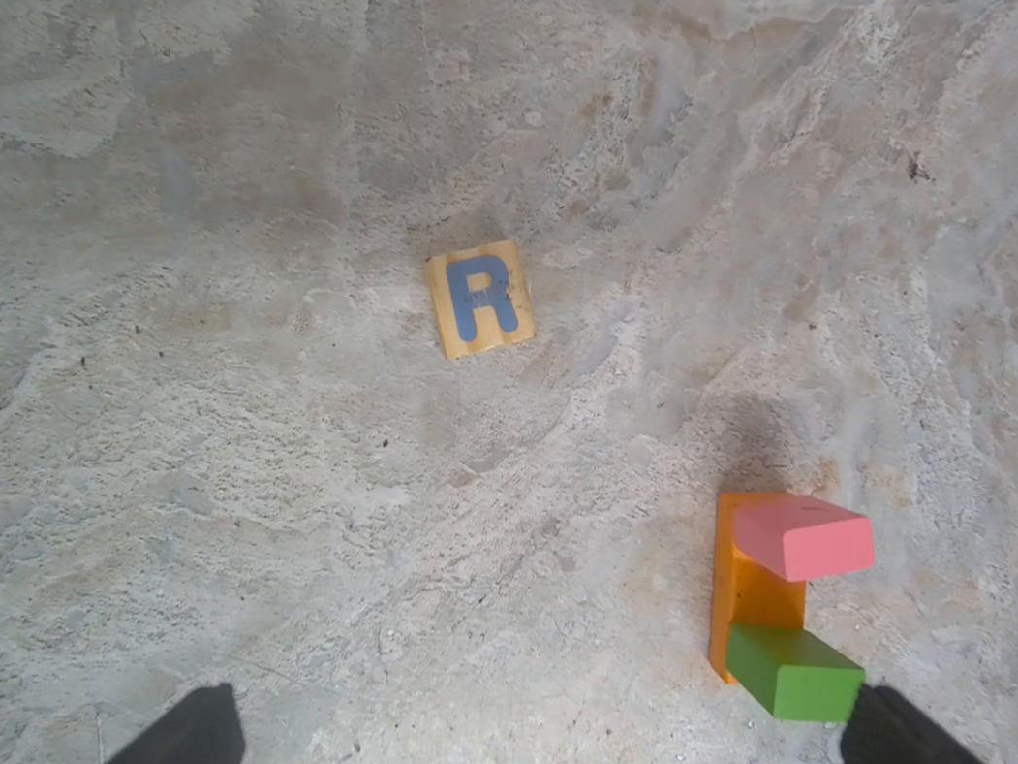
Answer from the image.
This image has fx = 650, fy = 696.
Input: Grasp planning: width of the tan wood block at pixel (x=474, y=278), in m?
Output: 0.029
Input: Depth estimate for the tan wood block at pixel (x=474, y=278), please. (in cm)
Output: 20.3
